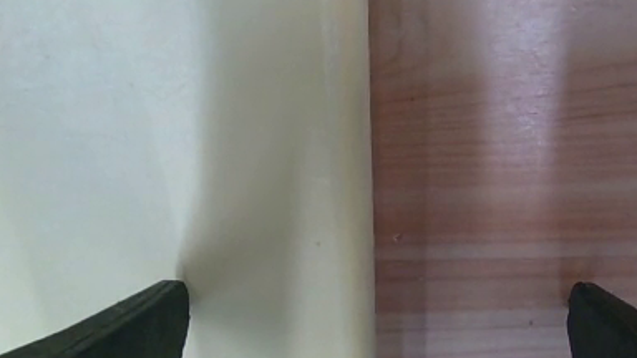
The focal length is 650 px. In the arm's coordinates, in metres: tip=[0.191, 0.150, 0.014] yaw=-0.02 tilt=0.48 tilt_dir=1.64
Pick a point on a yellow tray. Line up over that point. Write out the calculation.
Yellow tray: pixel (121, 12)
Where the gripper would land: (376, 297)
Gap right in the picture ≈ -0.050 m
Gap up in the picture ≈ 0.064 m
Picture right, in the arm's axes = (cos(yaw), sin(yaw)) = (cos(-0.02), sin(-0.02)) = (1.000, -0.020)
Picture up, in the arm's axes = (-sin(yaw), cos(yaw)) = (0.020, 1.000)
Move = gap right · picture right + gap up · picture up = -0.050 · (1.000, -0.020) + 0.064 · (0.020, 1.000) = (-0.049, 0.065) m
Target = tip + move = (0.191, 0.150) + (-0.049, 0.065) = (0.142, 0.215) m
Length of the move = √((-0.049)² + 0.065²) = 0.081 m
Already lined up (within 0.02 m)? 0.081 ≥ 0.02, so no
